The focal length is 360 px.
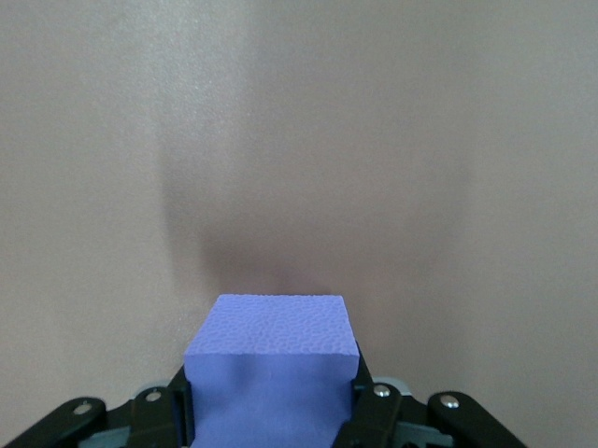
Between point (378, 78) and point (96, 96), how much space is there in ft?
0.415

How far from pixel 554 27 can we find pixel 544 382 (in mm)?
182

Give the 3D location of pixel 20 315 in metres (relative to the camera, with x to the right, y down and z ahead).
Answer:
(-0.133, 0.042, 0.169)

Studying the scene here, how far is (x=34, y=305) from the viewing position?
0.169 metres

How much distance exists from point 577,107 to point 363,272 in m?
0.132

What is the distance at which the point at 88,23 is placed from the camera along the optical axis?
0.153m

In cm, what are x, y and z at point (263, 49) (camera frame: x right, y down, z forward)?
(-1.7, -7.8, 16.0)

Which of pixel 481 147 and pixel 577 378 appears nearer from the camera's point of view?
pixel 481 147

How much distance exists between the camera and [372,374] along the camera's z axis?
0.617ft

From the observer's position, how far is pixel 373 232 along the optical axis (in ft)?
0.579

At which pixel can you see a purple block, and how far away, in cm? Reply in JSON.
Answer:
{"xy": [270, 374], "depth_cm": 12.3}

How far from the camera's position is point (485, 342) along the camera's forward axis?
7.50 inches

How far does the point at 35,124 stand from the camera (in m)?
0.158

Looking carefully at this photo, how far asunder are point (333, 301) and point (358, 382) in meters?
0.047

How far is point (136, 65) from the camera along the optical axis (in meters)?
0.157

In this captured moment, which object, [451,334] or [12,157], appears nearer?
[12,157]

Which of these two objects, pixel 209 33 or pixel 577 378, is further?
pixel 577 378

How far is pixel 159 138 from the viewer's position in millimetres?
163
